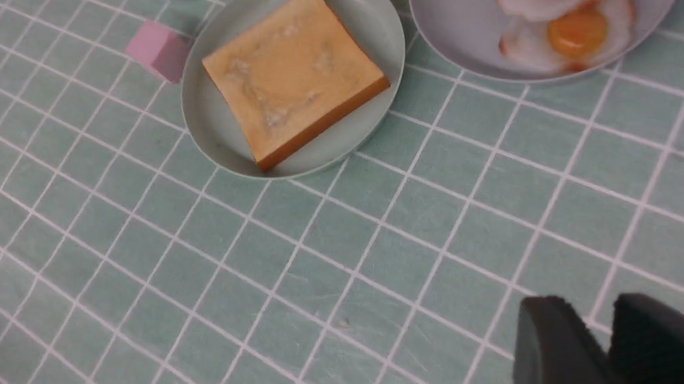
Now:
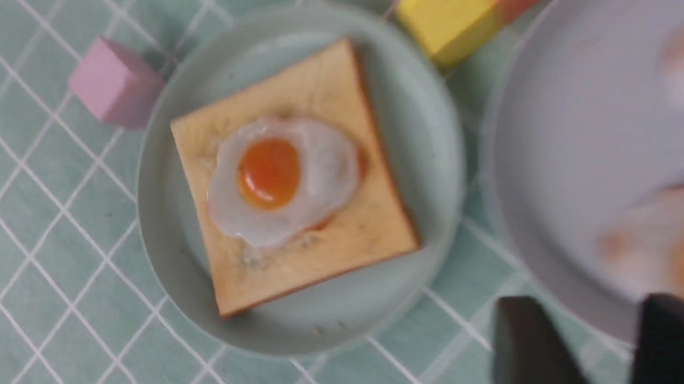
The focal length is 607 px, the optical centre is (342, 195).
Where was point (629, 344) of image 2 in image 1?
[524, 85]
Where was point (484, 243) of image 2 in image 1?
[425, 78]
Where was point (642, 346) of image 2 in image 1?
on the gripper
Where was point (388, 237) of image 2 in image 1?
[364, 76]
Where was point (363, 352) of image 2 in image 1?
[362, 170]
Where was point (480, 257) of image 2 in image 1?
[425, 86]
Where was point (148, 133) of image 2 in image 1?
[187, 74]
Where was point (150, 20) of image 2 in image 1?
[175, 21]
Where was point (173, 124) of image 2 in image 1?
[203, 60]
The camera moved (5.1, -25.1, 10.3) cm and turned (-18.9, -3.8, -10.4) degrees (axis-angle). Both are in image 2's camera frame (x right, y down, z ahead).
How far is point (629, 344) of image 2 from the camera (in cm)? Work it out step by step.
In image 1: (524, 85)
Lens distortion: small
Corrected for the turn = (524, 85) rotated by (18.9, 3.8, 10.4) degrees = (633, -102)
Disparity in y = -102 - 344 = -446 px
Pixels from centre = -102 - 195 = -297 px
Depth = (focal length * move down - pixels from centre * move ahead) / disparity = (607 * (-25.1) - (-297) * 10.3) / (-446) = (-15235.7 - (-3059.1)) / (-446) = -12176.6 / (-446) = 27.3 cm
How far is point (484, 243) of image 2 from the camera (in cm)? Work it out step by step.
In image 1: (425, 78)
Lens distortion: small
Corrected for the turn = (425, 78) rotated by (18.9, 3.8, 10.4) degrees = (523, -130)
Disparity in y = -130 - 243 = -373 px
Pixels from centre = -130 - 195 = -325 px
Depth = (focal length * move down - pixels from centre * move ahead) / disparity = (607 * (-25.1) - (-325) * 10.3) / (-373) = (-15235.7 - (-3347.5)) / (-373) = -11888.2 / (-373) = 31.9 cm
